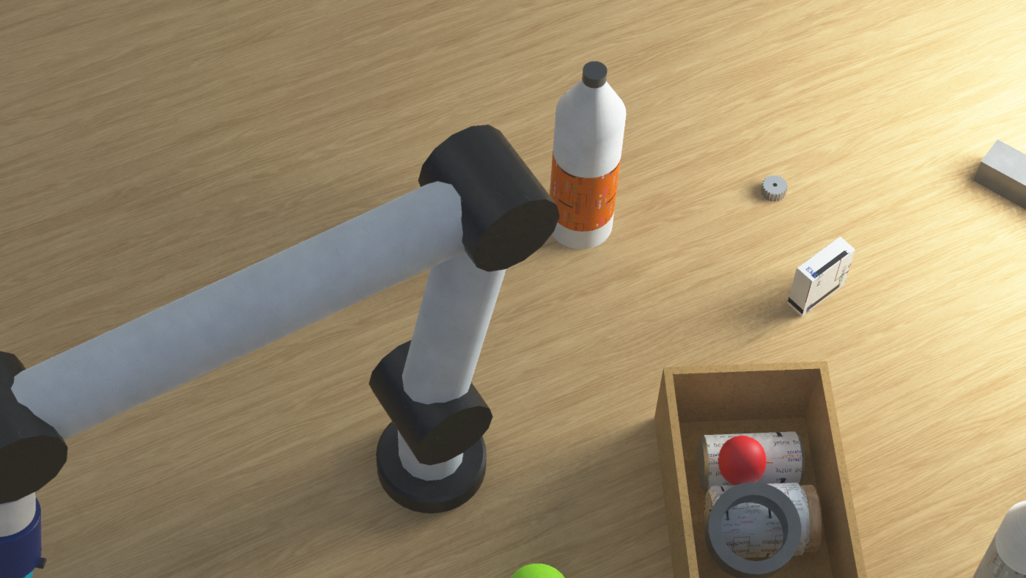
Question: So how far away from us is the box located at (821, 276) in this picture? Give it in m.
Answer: 2.38 m

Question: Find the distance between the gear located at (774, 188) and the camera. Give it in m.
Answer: 2.53 m

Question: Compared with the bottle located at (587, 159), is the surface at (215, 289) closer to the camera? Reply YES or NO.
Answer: YES

